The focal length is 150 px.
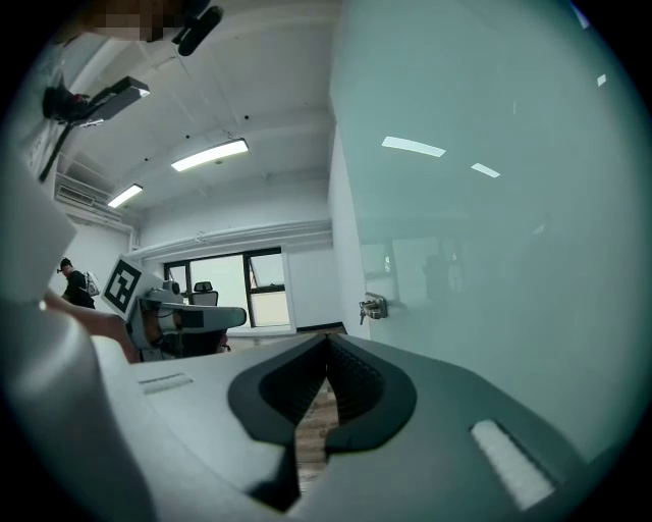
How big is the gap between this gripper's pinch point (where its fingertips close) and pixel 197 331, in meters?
0.134

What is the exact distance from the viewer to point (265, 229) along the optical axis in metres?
2.487

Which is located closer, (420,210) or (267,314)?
(420,210)

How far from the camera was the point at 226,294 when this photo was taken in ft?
9.271

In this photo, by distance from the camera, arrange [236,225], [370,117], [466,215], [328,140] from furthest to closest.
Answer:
[236,225]
[328,140]
[370,117]
[466,215]

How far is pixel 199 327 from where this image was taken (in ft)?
0.407

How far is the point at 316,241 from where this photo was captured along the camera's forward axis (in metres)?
2.883

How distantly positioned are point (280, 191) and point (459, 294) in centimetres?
315.4

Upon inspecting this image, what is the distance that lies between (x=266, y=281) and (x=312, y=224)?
1502 mm

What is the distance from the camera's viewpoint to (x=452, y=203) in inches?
8.53

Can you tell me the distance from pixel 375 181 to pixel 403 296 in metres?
0.367

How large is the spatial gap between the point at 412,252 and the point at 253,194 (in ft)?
10.554

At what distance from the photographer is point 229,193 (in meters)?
2.737

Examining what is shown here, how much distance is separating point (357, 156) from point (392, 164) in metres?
0.272

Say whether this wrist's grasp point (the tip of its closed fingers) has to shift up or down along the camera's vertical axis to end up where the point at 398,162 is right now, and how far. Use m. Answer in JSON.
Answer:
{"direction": "up", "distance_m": 0.291}

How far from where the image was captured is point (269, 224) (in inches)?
94.77

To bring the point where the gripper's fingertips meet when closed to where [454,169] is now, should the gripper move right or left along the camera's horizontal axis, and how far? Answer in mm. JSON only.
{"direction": "right", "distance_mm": 222}

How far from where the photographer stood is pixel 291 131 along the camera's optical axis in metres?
1.779

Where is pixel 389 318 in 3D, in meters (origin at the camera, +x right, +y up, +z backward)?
(0.205, -0.208, -0.475)

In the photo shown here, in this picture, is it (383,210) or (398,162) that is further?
(383,210)

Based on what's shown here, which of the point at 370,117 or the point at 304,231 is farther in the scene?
the point at 304,231

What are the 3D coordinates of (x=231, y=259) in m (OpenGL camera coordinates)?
(-2.026, -0.062, -2.908)

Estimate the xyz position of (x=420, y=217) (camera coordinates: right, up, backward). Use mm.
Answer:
(200, 85, -301)

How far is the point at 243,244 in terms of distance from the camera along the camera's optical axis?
2836 millimetres

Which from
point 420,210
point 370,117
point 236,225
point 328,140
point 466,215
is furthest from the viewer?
point 236,225

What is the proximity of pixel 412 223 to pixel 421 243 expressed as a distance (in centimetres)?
5.2

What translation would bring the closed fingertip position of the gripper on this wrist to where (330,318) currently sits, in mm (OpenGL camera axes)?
(46, -1105, -2637)
